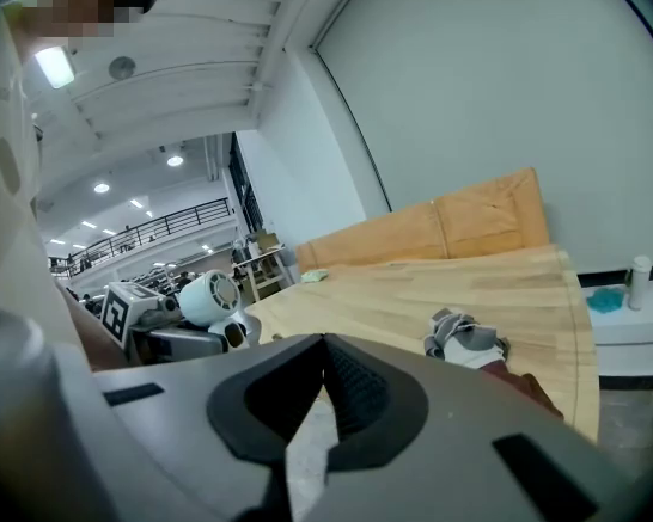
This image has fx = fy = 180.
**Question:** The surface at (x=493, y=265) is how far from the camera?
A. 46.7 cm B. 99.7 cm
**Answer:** A

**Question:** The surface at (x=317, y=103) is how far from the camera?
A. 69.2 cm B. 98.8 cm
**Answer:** B

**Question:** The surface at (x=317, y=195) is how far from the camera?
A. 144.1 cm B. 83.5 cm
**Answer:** A

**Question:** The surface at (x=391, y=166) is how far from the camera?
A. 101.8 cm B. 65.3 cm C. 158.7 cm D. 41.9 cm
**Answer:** A

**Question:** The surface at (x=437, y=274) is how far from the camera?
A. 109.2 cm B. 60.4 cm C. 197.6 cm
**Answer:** B

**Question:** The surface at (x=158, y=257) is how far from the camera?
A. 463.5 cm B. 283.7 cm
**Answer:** A

